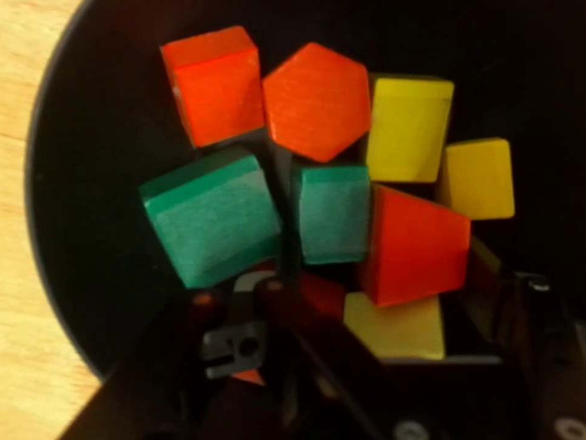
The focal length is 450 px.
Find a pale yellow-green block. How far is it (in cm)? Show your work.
Location: (411, 99)
Edge pixels: (403, 181), (414, 78)
Size in the image = √((414 - 403)² + (181 - 78)²) = 104 px
Physical size ≈ 3.4 cm
Depth = focal length · physical size / size in the image = 450 · 3.4 / 104 = 14.7 cm
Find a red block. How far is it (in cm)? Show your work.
Location: (413, 267)
Edge pixels: (408, 301), (425, 200)
Size in the image = √((425 - 408)² + (301 - 200)²) = 102 px
Physical size ≈ 3.4 cm
Depth = focal length · physical size / size in the image = 450 · 3.4 / 102 = 15.0 cm
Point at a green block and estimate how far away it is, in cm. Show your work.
Location: (210, 208)
Edge pixels: (161, 242), (269, 194)
Size in the image = √((269 - 161)² + (242 - 194)²) = 118 px
Physical size ≈ 3.8 cm
Depth = focal length · physical size / size in the image = 450 · 3.8 / 118 = 14.5 cm
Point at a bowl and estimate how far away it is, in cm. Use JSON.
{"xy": [530, 55], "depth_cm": 13.3}
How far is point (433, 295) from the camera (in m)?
0.156
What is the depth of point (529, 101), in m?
0.140
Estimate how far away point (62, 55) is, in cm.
11.1
